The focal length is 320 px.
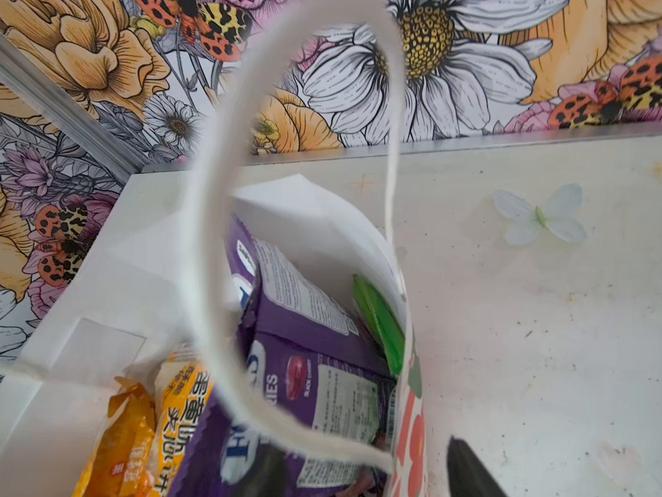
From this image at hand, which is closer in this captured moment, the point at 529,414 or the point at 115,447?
the point at 115,447

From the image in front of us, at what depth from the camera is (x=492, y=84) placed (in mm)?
430

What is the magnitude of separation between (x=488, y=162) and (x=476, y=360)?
0.271 m

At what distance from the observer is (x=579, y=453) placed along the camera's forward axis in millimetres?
258

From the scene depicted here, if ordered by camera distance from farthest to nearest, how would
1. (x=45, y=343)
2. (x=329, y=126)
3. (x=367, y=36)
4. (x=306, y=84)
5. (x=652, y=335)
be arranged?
1. (x=329, y=126)
2. (x=306, y=84)
3. (x=367, y=36)
4. (x=652, y=335)
5. (x=45, y=343)

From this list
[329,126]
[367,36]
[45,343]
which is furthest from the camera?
[329,126]

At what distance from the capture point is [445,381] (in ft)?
1.071

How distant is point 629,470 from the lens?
24.1cm

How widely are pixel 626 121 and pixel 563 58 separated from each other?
147mm

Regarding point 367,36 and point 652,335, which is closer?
point 652,335

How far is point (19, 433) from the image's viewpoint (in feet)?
0.642

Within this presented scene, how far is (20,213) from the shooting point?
608mm

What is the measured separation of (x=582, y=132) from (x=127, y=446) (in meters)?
0.597

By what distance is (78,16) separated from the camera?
0.511m

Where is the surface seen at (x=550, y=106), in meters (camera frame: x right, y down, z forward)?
(0.312, -0.186, 0.432)

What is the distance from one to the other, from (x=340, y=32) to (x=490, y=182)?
0.890ft

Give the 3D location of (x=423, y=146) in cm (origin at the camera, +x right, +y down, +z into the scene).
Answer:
(15.2, -15.1, 50.9)

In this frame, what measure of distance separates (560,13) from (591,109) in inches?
5.71

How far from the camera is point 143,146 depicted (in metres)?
0.716

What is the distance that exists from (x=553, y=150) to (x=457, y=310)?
264mm

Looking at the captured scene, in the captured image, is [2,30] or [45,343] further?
[2,30]

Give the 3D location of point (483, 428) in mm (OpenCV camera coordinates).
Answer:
(153, 169, 293)

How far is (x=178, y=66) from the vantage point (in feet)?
1.748
